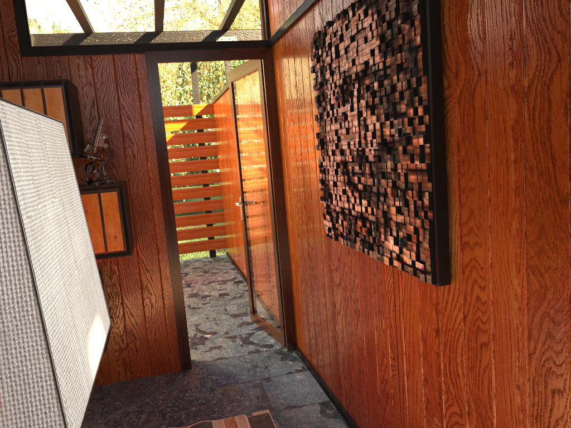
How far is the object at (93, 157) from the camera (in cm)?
263.4
